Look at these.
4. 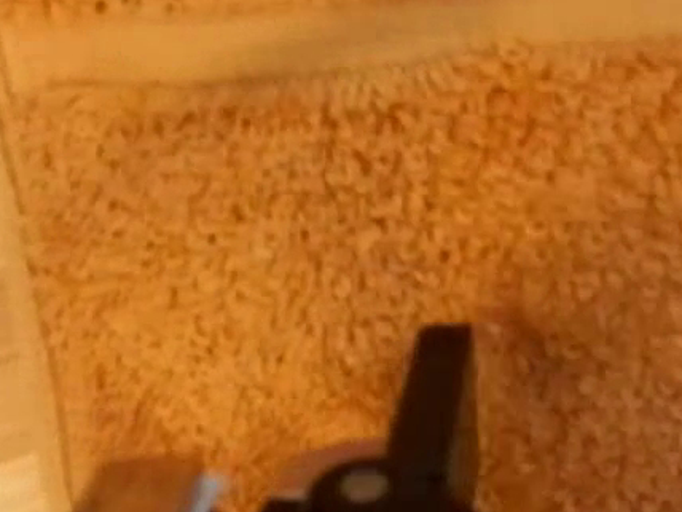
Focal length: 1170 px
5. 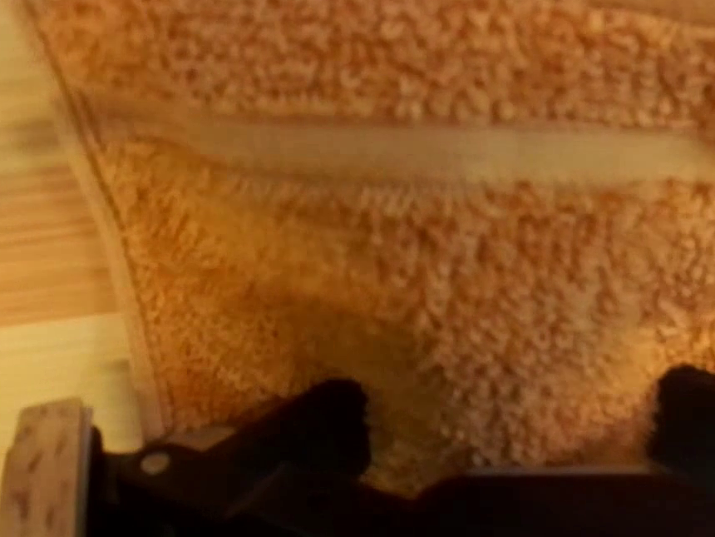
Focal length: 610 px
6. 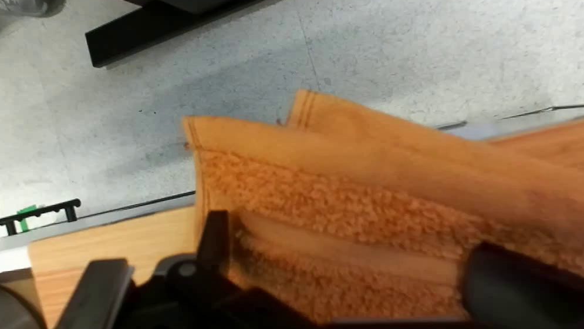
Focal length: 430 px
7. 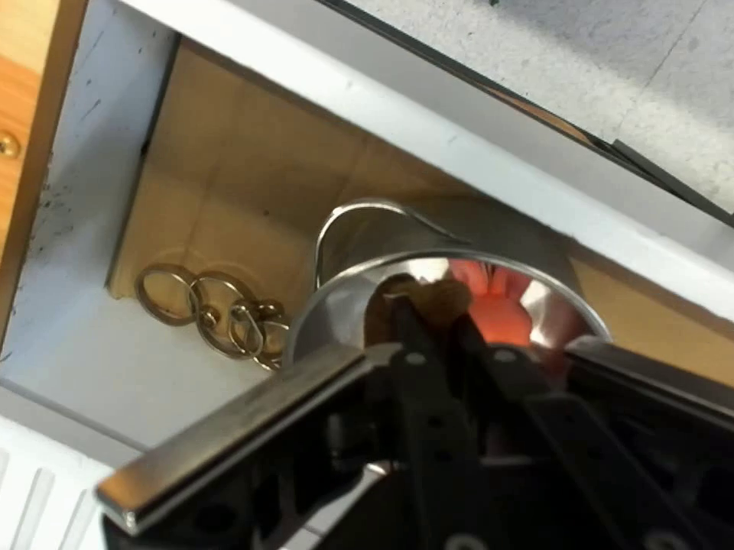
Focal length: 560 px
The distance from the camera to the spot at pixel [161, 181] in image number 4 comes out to 0.169 metres.
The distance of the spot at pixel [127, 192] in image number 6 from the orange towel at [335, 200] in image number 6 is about 0.846 metres.
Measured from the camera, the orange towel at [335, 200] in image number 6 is 0.134 metres away.
